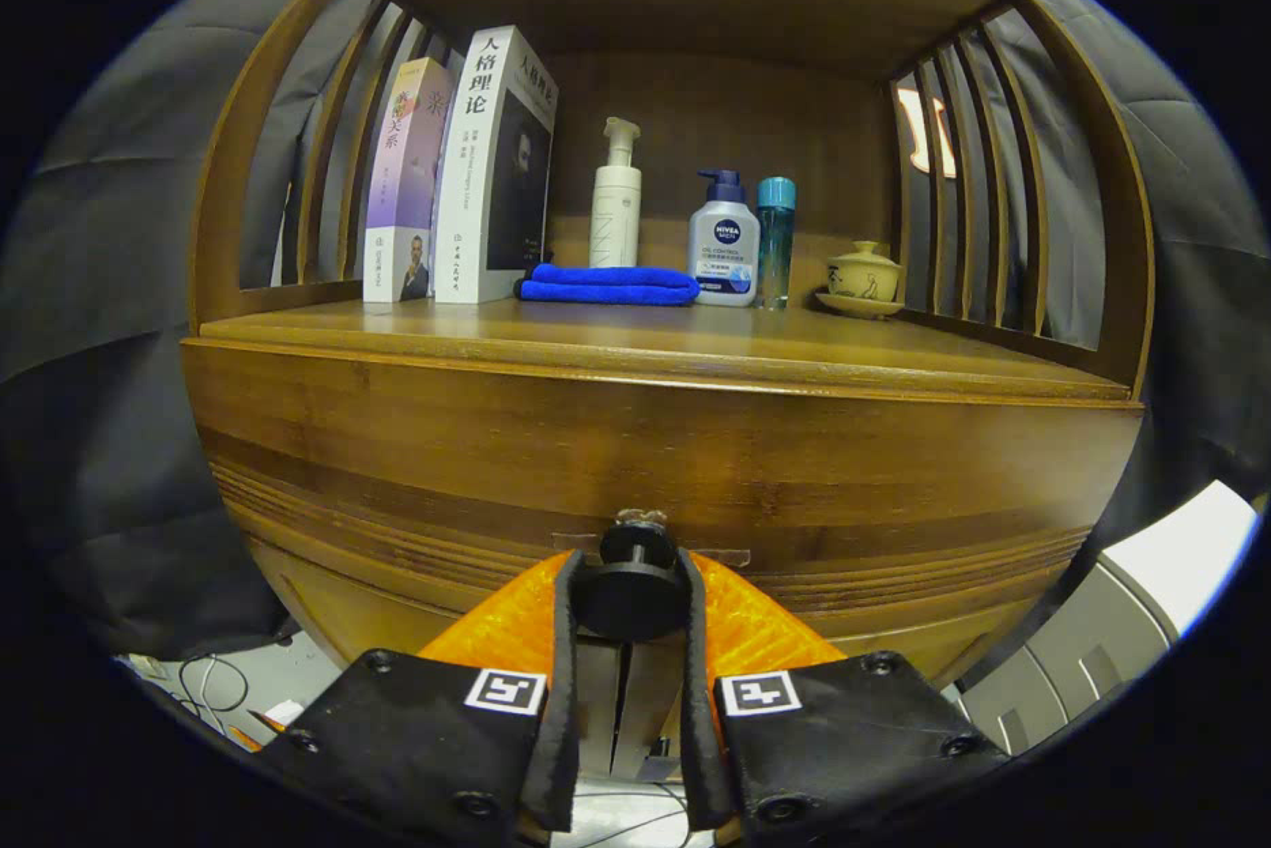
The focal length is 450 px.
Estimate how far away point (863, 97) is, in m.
0.407
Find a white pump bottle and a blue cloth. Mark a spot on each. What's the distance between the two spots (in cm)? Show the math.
White pump bottle: at (615, 204), depth ≈ 36.3 cm
Blue cloth: at (628, 286), depth ≈ 32.5 cm
Gap across the image ≈ 9.7 cm
Depth gap = 36.3 - 32.5 = 3.8 cm
Total distance = √(gap across the image² + depth gap²) = √(9.7² + 3.8²) = 10.4 cm
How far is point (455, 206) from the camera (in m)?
0.270
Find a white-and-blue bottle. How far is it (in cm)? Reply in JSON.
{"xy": [724, 225], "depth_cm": 35.3}
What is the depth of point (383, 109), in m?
0.269
